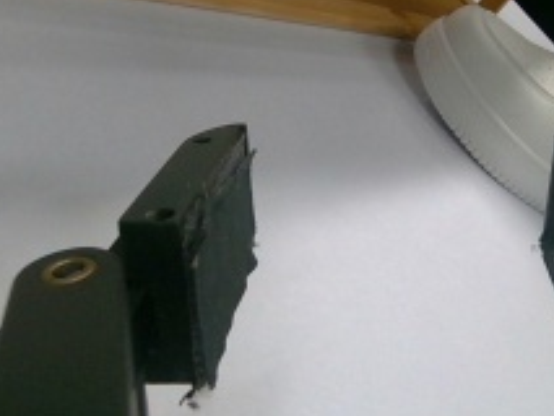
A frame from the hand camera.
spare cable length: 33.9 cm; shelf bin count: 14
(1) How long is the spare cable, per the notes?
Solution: The spare cable is 33.9 cm long.
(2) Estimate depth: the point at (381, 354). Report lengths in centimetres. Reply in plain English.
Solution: I'd say 19.7 cm.
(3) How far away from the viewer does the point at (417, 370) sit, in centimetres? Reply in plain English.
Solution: It's 20.0 cm away.
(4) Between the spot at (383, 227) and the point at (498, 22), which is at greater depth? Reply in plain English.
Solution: The point at (498, 22), by depth.
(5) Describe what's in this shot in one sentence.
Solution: A dark gripper finger with a ragged-edged pad reaches over a plain pale surface, with a white ridged round object partly in view at the upper right and a brown strip along the top.
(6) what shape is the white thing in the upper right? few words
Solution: Round, with a ridged rim
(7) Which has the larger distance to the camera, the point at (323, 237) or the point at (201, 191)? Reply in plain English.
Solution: The point at (323, 237) is the farther one.
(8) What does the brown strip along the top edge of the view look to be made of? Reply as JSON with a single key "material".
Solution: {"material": "wood"}
